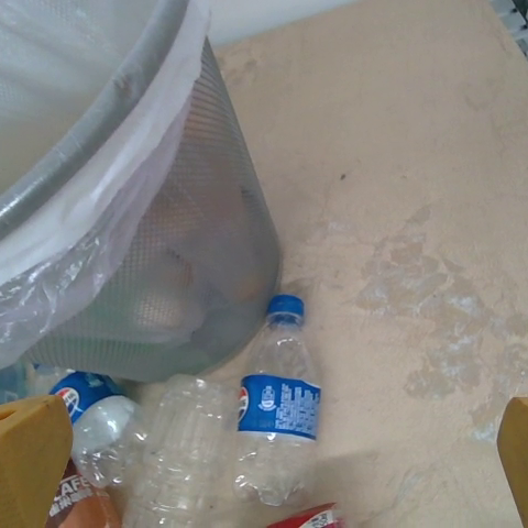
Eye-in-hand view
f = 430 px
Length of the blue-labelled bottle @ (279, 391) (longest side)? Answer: 15.7 cm
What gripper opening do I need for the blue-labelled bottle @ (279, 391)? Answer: 6.2 cm
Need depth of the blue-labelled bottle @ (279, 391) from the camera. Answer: 32.5 cm
